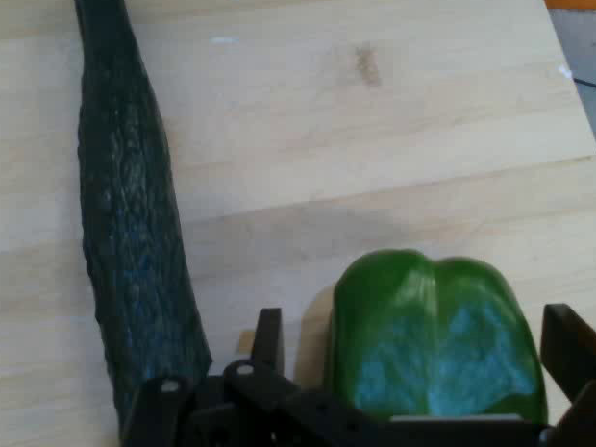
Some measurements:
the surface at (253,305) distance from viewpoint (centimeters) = 23.1
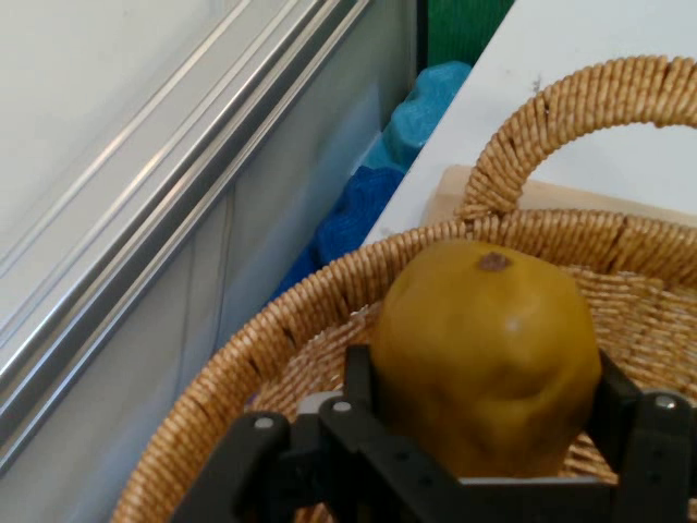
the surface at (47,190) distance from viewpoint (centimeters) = 38.9
